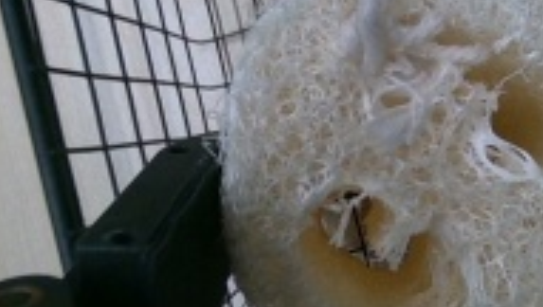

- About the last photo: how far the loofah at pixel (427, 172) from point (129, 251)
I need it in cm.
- 3.3 centimetres
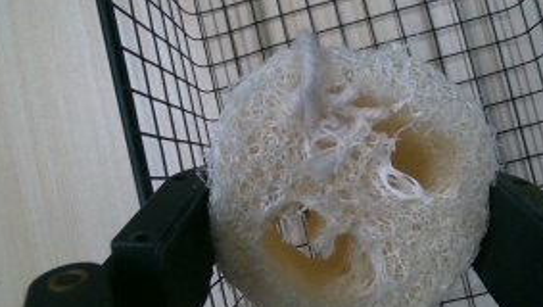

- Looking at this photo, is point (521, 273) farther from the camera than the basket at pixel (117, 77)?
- No
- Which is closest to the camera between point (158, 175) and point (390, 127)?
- Point (390, 127)
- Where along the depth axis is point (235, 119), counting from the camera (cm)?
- 7.0 centimetres
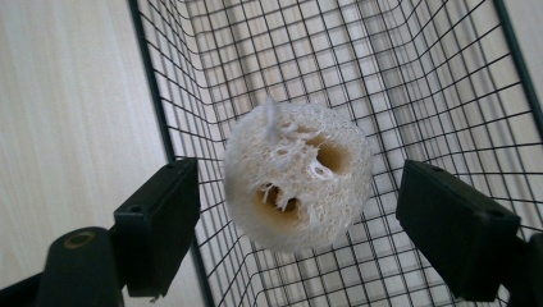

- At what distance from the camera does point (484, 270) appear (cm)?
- 6.4 centimetres
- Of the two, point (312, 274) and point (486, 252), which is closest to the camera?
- Point (486, 252)
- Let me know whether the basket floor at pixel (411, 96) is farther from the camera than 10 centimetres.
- Yes
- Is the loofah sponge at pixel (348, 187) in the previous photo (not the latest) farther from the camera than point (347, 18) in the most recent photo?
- No
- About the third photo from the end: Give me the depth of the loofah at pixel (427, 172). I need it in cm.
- 6.9 centimetres
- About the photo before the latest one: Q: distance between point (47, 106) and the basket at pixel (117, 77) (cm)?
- 11.7 centimetres
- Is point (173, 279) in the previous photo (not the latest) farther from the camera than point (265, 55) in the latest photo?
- No
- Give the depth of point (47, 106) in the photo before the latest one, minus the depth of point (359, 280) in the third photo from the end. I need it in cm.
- 14.0 centimetres
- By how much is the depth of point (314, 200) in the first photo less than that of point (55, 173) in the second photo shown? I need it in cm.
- 14.2 centimetres
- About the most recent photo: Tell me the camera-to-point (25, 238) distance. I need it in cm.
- 20.2 centimetres
